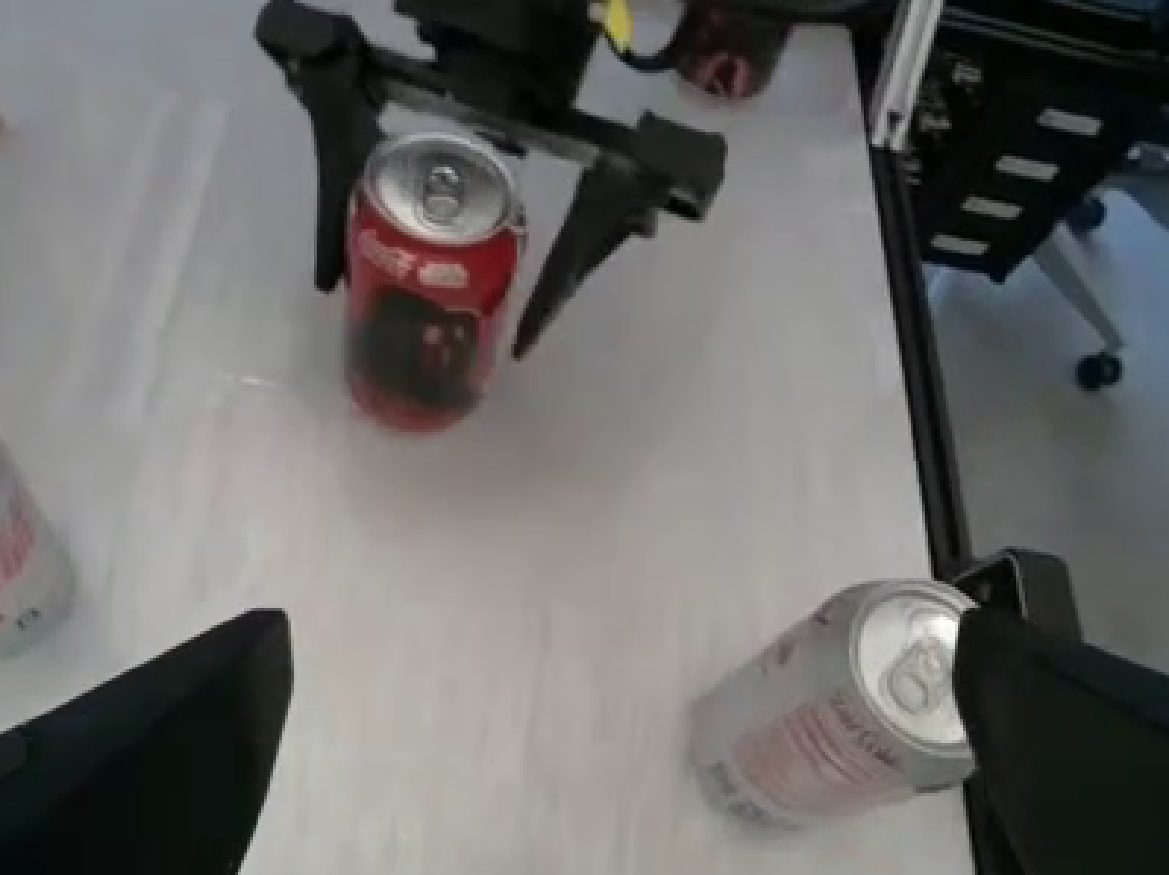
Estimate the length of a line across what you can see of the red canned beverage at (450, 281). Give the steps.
Real span ≈ 6.0 cm
Edge pixels: (348, 281), (512, 281)
Span in pixels = 512 - 348 = 164 px
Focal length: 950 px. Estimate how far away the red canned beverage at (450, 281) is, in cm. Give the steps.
Depth = focal length * real span / span in pixels = 950 * 6.0 / 164 = 34.8 cm
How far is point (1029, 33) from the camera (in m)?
0.639
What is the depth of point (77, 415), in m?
0.398
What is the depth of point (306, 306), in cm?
44.5
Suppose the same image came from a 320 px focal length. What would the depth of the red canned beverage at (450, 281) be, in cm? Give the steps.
Depth = focal length * real span / span in pixels = 320 * 6.0 / 164 = 11.7 cm
